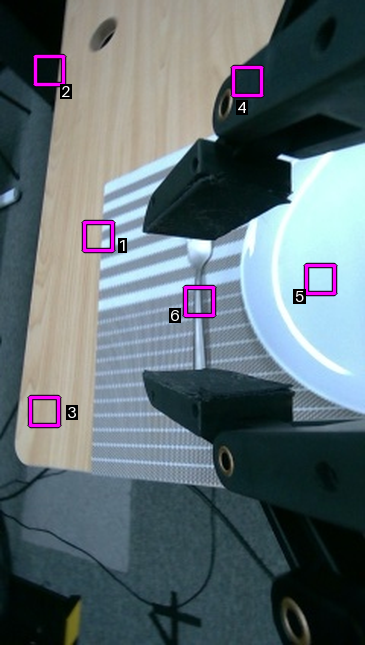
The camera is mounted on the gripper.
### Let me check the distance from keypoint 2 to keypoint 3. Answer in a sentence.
Taking depth into account, keypoint 2 and keypoint 3 are 157.6 cm apart.

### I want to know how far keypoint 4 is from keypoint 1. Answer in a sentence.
A string stretched from keypoint 4 to keypoint 1 would measure 31.6 cm.

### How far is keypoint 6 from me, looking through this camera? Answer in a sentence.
Keypoint 6 is at a depth of 27.6 cm.

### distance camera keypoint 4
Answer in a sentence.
The picture puts keypoint 4 at a depth of 6.5 cm.

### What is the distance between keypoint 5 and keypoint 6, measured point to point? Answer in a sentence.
The actual distance between keypoint 5 and keypoint 6 is close to 9.4 cm.

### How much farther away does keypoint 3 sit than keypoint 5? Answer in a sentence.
With keypoint 5 set to zero depth, keypoint 3 sits at 11.2 cm.

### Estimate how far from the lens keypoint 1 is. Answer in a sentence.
In this image, the depth of keypoint 1 is roughly 36.0 cm.

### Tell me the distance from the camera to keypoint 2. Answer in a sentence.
The estimated depth of keypoint 2 from the camera is 135.6 cm.

